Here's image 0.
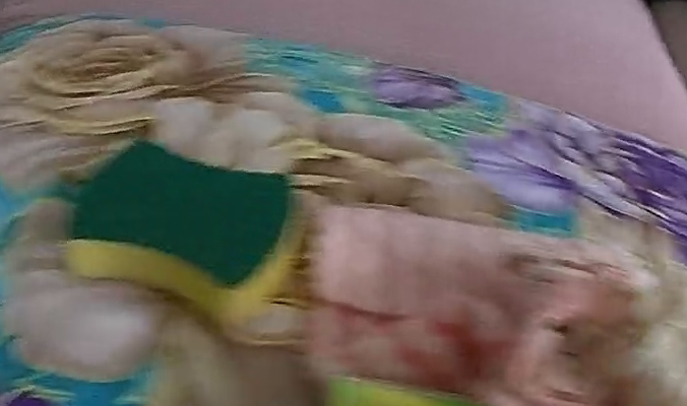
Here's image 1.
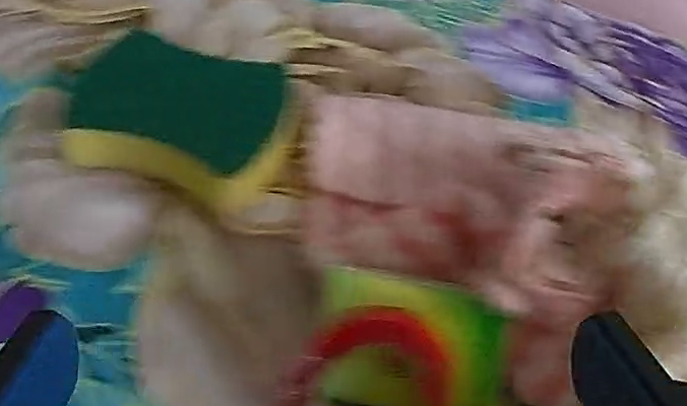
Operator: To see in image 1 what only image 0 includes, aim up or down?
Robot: up
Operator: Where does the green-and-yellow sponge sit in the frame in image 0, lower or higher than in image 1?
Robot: lower
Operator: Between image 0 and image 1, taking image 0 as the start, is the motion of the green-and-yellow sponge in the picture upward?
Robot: yes
